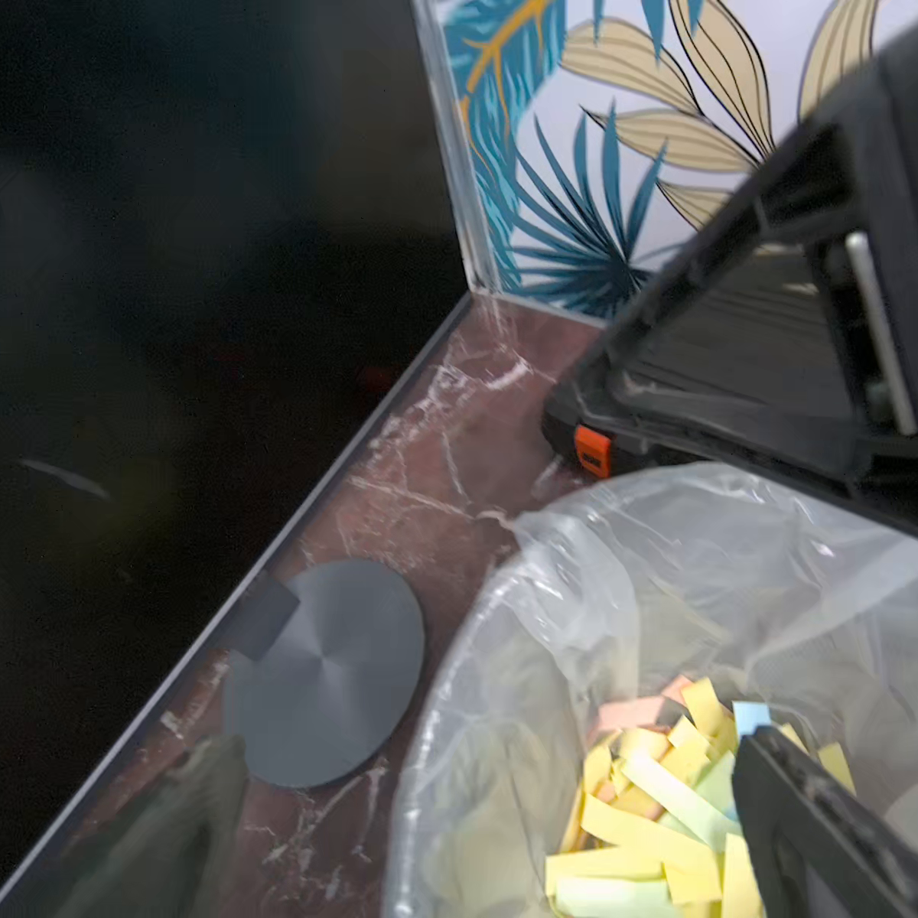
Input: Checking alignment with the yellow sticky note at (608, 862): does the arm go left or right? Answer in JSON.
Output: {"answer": "right"}
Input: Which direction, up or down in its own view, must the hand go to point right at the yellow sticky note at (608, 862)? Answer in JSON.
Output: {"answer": "down"}
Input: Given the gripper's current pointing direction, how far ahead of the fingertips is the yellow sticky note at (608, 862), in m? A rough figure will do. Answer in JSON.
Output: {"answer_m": 0.10}
